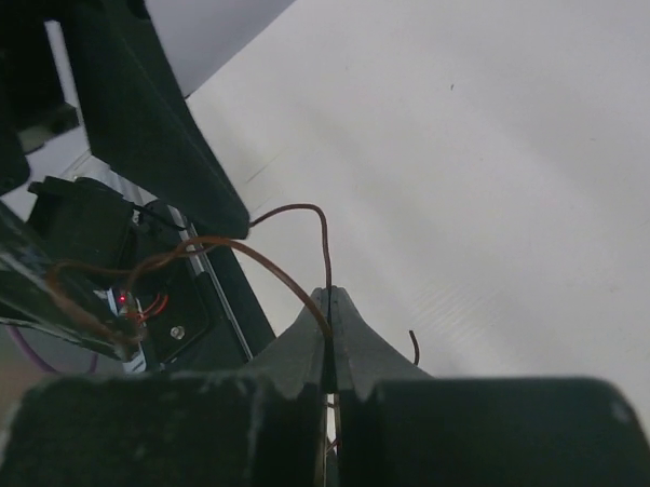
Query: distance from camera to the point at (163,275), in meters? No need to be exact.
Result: About 0.44 metres.
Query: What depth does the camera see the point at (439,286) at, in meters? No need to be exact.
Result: It's roughly 0.33 metres from the lens.
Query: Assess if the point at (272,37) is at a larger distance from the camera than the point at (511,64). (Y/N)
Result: Y
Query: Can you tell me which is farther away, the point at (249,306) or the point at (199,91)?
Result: I think the point at (199,91).
